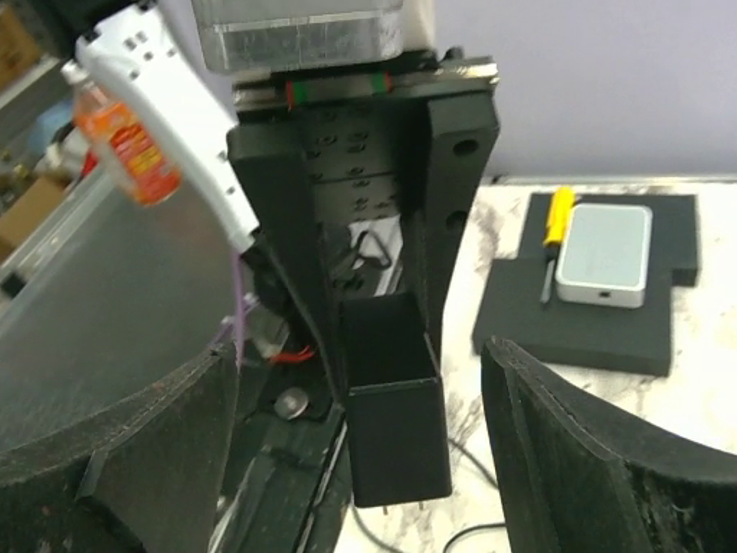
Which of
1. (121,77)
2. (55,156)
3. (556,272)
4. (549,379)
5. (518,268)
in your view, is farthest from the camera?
(55,156)

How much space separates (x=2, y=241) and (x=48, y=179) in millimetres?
286

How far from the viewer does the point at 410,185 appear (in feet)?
0.708

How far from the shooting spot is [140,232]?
0.779 m

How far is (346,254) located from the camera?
1.591 ft

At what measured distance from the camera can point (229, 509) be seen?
458 millimetres

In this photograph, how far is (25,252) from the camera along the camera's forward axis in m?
0.822

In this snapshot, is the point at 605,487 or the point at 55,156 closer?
the point at 605,487

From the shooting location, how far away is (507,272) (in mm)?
526

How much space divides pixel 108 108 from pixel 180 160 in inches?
13.86

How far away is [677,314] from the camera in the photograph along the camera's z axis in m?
0.477

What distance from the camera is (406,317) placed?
207 millimetres

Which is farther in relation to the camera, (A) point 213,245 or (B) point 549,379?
(A) point 213,245

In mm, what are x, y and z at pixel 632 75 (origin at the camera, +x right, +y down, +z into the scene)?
(275, -209, 577)

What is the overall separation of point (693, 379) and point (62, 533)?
471mm

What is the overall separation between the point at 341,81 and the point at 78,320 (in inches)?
24.90

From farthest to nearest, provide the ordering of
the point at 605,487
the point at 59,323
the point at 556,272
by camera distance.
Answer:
the point at 59,323 → the point at 556,272 → the point at 605,487

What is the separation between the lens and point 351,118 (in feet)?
0.550

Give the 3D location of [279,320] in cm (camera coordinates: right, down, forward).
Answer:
(-8.9, 4.5, 57.6)

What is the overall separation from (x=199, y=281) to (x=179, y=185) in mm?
225

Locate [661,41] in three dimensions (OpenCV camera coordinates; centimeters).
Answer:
(28.9, -23.2, 54.5)

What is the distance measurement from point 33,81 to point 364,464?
242.4cm

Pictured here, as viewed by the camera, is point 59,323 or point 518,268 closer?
point 518,268
